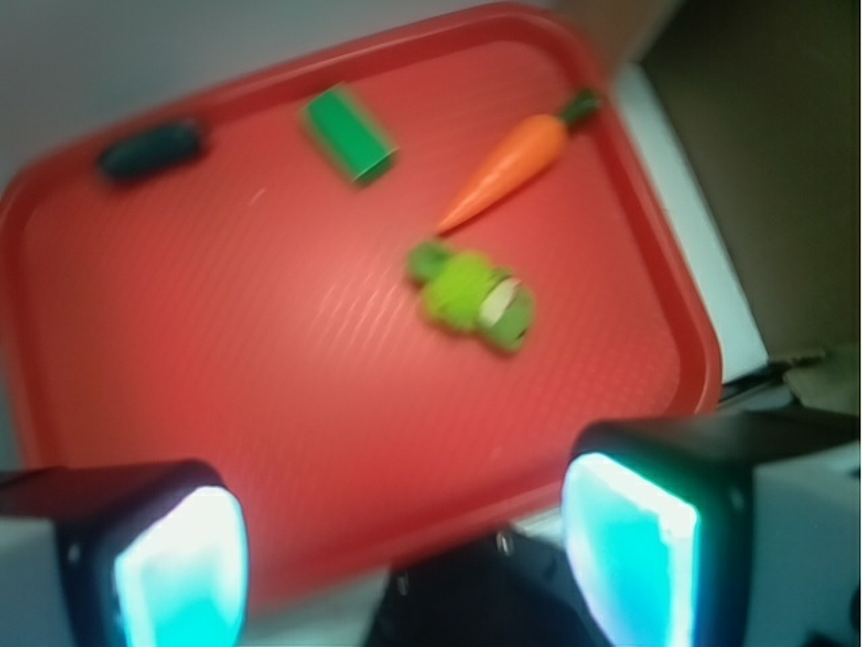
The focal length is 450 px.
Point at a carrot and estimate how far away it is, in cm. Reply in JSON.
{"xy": [509, 165], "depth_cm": 26.3}
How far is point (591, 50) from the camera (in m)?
0.28
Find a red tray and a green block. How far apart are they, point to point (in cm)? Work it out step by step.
Red tray: at (162, 337), depth ~ 26.8 cm
Green block: at (349, 134), depth ~ 27.3 cm
Offset in the image plane ~ 17.1 cm
Depth offset = 27.3 - 26.8 = 0.5 cm
Distance = sqrt(offset in the image plane**2 + depth offset**2) = sqrt(17.1**2 + 0.5**2) = 17.1 cm
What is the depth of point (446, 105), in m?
0.29
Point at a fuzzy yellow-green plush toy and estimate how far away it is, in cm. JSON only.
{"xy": [472, 294], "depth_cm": 24.3}
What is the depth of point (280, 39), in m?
0.27
